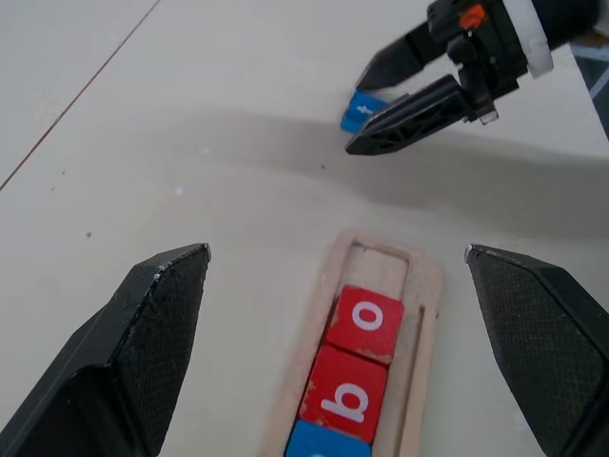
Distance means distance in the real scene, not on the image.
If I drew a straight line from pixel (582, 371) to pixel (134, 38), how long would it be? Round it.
34 centimeters
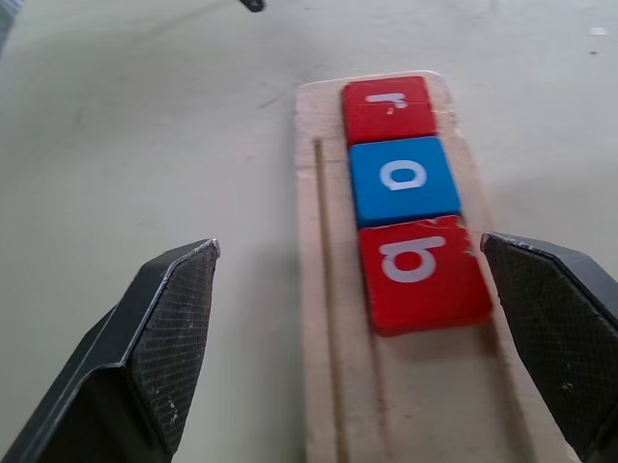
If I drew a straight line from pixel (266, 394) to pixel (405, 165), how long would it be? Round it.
8 centimeters
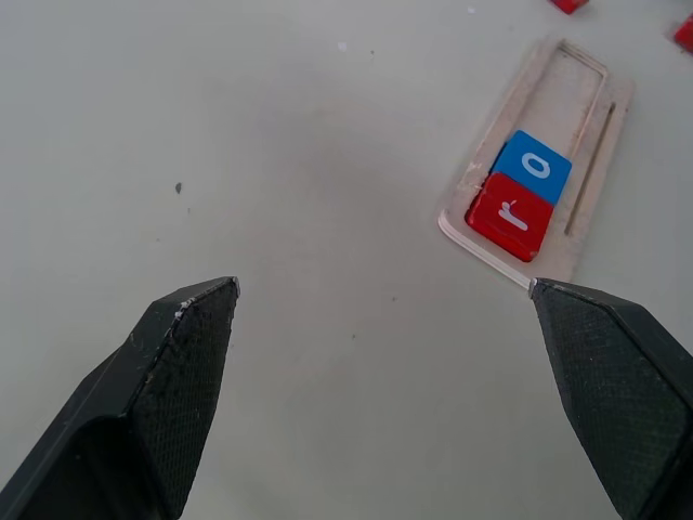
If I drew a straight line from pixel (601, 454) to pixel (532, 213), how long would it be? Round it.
13 centimeters
